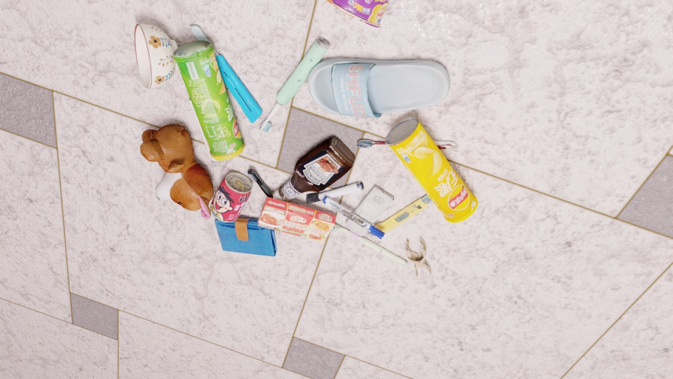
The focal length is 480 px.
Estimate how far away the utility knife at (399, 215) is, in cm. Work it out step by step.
Edge pixels: (379, 229), (430, 199)
Actual span parallel to the image plane ~ 12.3 cm
Span in the image = sqrt((430 - 379)**2 + (229 - 199)**2) = 59 px
Distance = focal length * actual span / span in the image = 480 * 12.3 / 59 = 100.1 cm
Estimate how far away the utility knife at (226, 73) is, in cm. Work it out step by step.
Edge pixels: (193, 24), (258, 118)
Actual span parallel to the image plane ~ 21.3 cm
Span in the image = sqrt((258 - 193)**2 + (118 - 24)**2) = 114 px
Distance = focal length * actual span / span in the image = 480 * 21.3 / 114 = 89.7 cm
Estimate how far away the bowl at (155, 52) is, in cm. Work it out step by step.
Edge pixels: (151, 25), (151, 88)
Actual span parallel to the image plane ~ 11.5 cm
Span in the image = 88 - 25 = 63 px
Distance = focal length * actual span / span in the image = 480 * 11.5 / 63 = 87.6 cm
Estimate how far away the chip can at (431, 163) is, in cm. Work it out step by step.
Edge pixels: (396, 124), (469, 217)
Actual span parallel to the image plane ~ 21.7 cm
Span in the image = sqrt((469 - 396)**2 + (217 - 124)**2) = 118 px
Distance = focal length * actual span / span in the image = 480 * 21.7 / 118 = 88.3 cm
